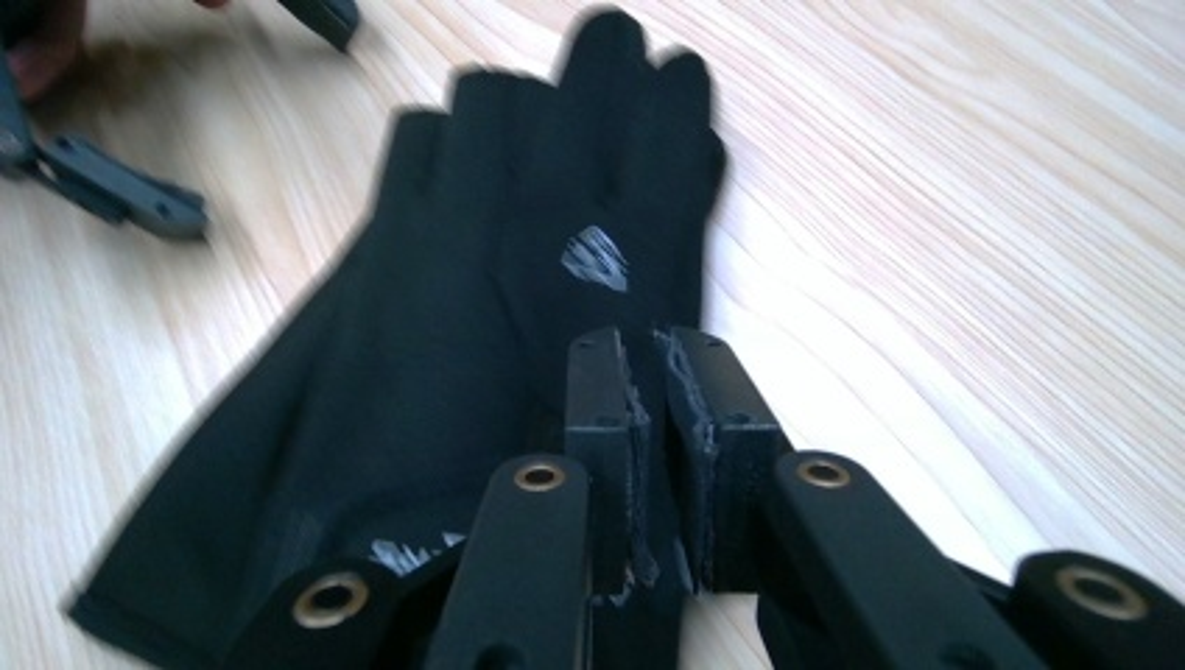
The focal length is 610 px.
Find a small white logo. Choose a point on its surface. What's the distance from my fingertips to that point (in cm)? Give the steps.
Where the fingertips would meet: pixel (639, 370), depth ≈ 11.2 cm
Small white logo: pixel (593, 261), depth ≈ 17.1 cm
Forward = object depth − fingertip depth = 17.1 − 11.2 = 5.9 cm
Right of the fingertips ≈ -0.8 cm
Down from the fingertips ≈ -2.7 cm
Distance = √(forward² + right² + down²) = √(5.9² + (-0.8)² + (-2.7)²) = 6.5 cm
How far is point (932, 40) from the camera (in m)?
0.22
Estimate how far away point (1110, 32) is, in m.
0.21
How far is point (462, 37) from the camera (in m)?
0.23
